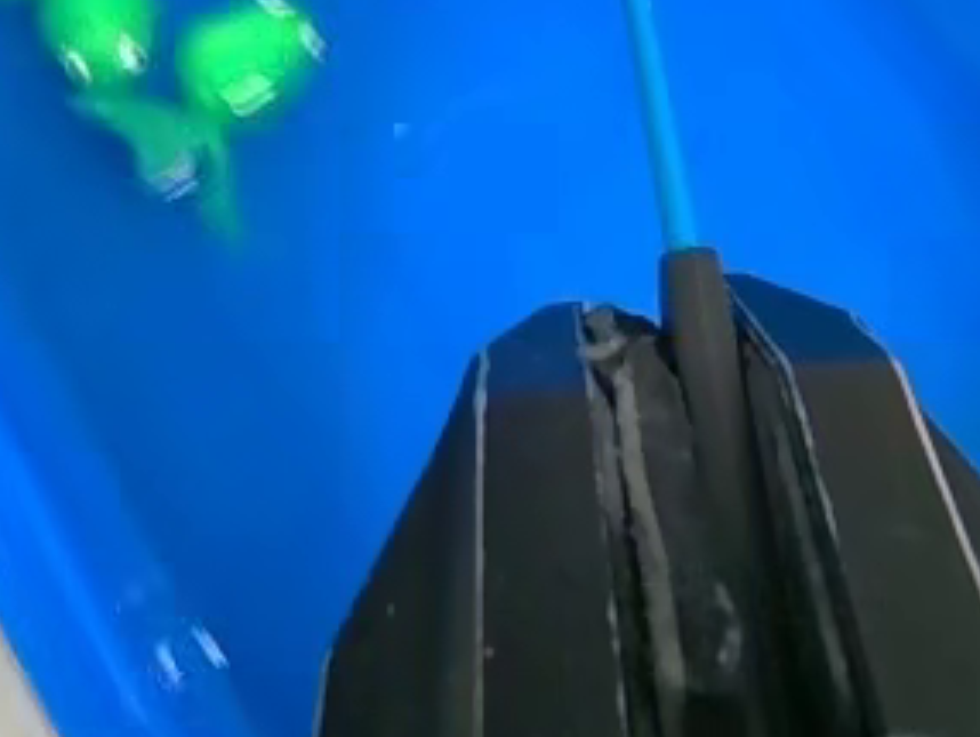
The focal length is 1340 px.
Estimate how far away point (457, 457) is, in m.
0.071
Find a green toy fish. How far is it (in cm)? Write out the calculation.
Pixel: (251, 56)
Opposite edges: (146, 180), (306, 20)
Size in pixels = √((306 - 146)² + (180 - 20)²) = 226 px
Actual size ≈ 3.4 cm
Distance from the camera = focal length × actual size / size in pixels = 1340 × 3.4 / 226 = 20.2 cm
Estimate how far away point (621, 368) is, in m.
0.080
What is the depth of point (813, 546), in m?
0.065
